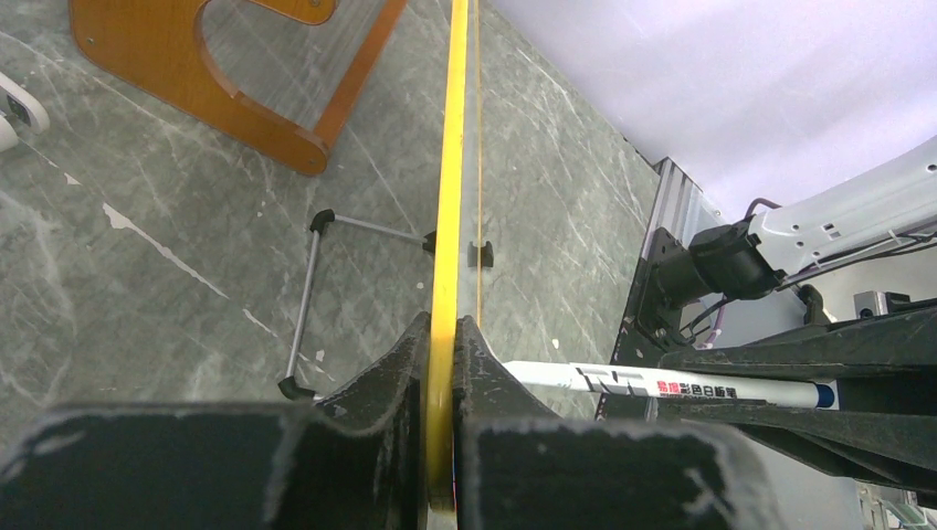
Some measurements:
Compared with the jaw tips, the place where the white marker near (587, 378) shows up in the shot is lower.
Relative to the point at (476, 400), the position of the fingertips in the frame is higher.
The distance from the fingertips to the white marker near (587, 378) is 0.056 m.
